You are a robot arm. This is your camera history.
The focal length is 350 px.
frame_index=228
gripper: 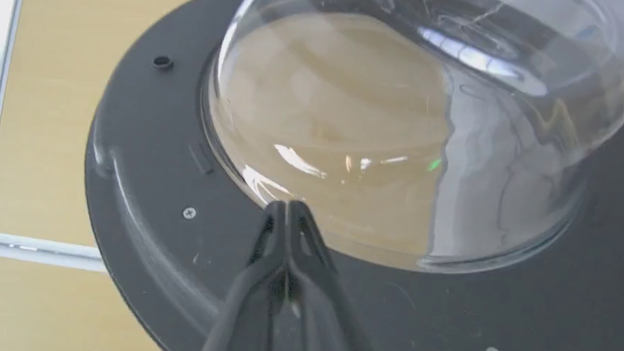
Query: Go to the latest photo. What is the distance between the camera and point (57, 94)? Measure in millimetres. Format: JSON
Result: {"value_mm": 788}
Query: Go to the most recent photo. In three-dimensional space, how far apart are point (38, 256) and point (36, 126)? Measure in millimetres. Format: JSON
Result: {"value_mm": 302}
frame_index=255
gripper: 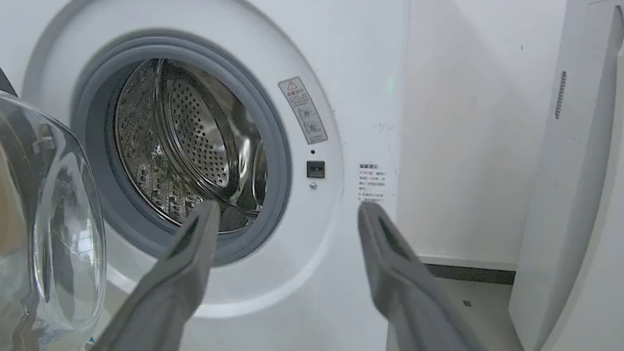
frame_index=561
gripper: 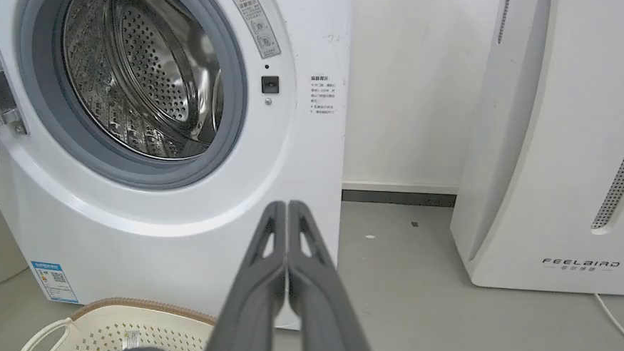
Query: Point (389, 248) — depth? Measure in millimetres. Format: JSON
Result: {"value_mm": 912}
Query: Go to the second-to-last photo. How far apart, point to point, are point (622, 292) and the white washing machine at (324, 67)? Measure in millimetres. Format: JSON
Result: {"value_mm": 580}
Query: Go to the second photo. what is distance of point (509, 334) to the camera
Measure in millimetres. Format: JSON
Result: {"value_mm": 804}
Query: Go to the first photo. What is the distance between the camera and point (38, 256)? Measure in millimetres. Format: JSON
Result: {"value_mm": 719}
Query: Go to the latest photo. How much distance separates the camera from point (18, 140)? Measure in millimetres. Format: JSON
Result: {"value_mm": 523}
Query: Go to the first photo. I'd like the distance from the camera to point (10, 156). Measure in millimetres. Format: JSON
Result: {"value_mm": 751}
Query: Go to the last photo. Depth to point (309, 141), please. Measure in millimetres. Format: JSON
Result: {"value_mm": 464}
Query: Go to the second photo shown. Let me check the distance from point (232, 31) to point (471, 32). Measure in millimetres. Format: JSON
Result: {"value_mm": 605}
